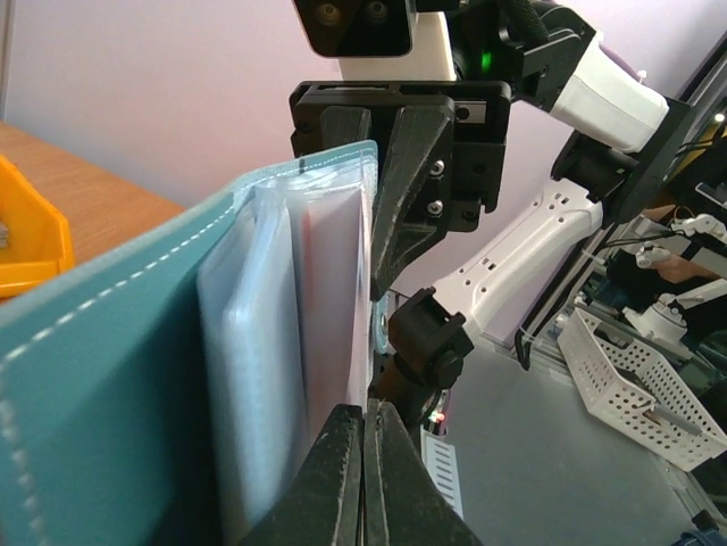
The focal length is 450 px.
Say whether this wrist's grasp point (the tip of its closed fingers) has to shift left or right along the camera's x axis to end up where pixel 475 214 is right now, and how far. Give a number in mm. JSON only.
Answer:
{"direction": "right", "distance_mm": 56}

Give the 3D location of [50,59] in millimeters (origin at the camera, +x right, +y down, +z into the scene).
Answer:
(-496, -336, 706)

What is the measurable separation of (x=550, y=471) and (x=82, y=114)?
0.89 meters

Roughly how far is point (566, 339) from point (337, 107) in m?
0.86

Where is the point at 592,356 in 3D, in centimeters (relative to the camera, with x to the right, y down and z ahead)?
(41.6, 15.5, 79.0)

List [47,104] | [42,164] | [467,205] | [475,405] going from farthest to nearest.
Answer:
[47,104] > [42,164] > [475,405] > [467,205]

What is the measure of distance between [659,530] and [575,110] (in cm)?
54.9

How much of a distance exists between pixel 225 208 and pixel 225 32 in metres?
0.69

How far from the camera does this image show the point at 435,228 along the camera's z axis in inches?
8.19

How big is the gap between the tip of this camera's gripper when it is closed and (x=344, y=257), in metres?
0.04

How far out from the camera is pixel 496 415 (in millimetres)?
623

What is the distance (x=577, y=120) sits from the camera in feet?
1.16

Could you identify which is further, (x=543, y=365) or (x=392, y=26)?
(x=543, y=365)

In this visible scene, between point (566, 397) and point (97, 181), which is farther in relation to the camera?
point (566, 397)

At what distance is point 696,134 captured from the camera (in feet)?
2.12

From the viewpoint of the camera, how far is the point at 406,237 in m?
0.20

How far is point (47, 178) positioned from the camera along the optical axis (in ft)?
2.09

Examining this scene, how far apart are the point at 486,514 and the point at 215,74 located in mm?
700

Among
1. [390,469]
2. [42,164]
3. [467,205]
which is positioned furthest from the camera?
[42,164]

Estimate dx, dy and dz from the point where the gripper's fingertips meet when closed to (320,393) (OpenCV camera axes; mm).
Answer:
(-10, -3, 16)

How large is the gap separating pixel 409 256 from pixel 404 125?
54 mm

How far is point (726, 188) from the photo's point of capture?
0.58 meters

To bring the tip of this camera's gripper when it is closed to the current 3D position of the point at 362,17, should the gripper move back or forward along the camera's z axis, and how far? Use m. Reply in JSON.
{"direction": "forward", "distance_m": 0.067}

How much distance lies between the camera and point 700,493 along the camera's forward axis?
0.68m

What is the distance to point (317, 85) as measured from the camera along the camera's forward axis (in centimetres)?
20.6

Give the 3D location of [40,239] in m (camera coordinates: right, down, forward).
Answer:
(-0.329, -0.031, 0.453)

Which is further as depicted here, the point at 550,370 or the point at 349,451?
the point at 550,370
